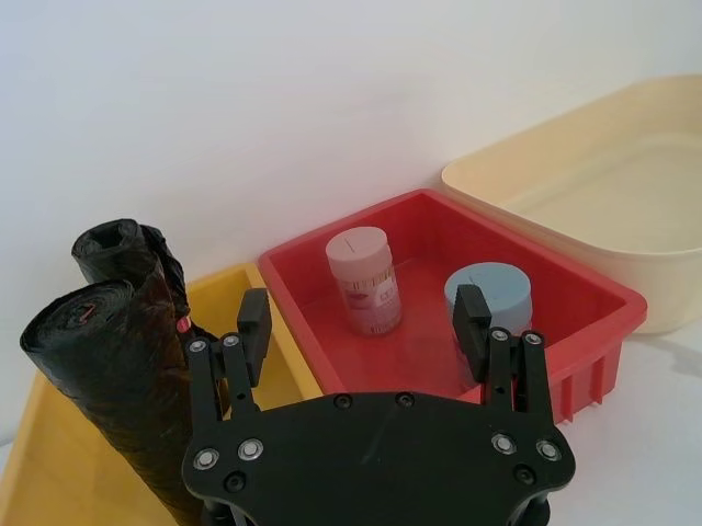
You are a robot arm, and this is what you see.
- Give the depth of point (423, 111) relative to the camera. Report lengths in centimetres. Just the number.
= 43.5
- Give the depth of point (448, 236) relative to the camera. Report lengths in centimetres. Just the number.
= 41.9
- Give the depth of point (568, 404) relative to the camera. Report lengths in centimetres. Just the number.
= 25.2
- Give the depth of point (586, 388) relative to the camera. Report lengths in centimetres. Just the number.
= 26.3
- Give the depth of point (695, 232) relative to the camera. Report lengths in centimetres. Just the number.
= 42.7
